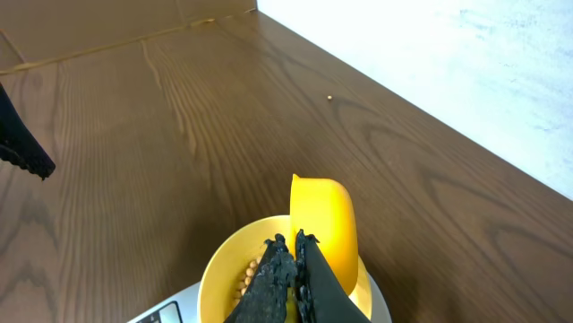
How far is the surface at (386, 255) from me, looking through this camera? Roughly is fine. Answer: 0.30 m
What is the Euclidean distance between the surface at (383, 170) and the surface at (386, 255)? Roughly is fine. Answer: 0.12 m
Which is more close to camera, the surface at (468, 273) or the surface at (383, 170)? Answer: the surface at (468, 273)
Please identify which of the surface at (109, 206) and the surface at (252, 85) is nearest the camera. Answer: the surface at (109, 206)
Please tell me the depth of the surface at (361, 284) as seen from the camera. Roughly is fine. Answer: 0.20 m
